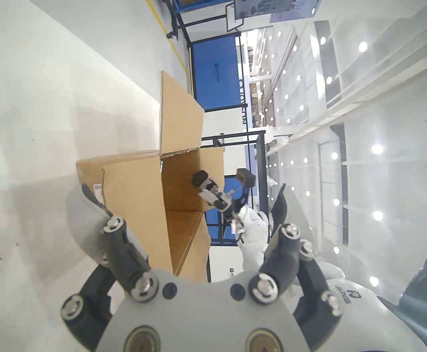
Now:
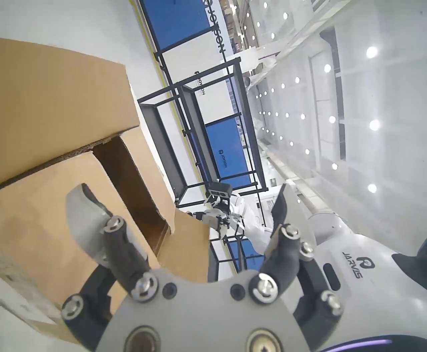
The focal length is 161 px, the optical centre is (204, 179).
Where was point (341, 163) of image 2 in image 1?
[343, 248]
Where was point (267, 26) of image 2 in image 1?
[284, 112]
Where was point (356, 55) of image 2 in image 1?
[361, 150]
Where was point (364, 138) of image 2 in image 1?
[366, 225]
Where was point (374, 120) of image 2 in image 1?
[377, 211]
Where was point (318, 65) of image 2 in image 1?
[326, 151]
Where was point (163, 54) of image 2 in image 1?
hidden
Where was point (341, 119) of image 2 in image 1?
[344, 203]
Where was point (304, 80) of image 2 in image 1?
[312, 162]
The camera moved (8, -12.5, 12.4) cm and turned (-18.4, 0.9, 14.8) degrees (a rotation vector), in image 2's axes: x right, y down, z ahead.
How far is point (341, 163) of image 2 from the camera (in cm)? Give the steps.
In image 1: (343, 248)
Lens distortion: too large to triangulate
Depth by eye ≈ 420.8 cm
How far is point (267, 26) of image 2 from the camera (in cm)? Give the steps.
In image 1: (284, 112)
Lens distortion: too large to triangulate
Depth by eye ≈ 414.5 cm
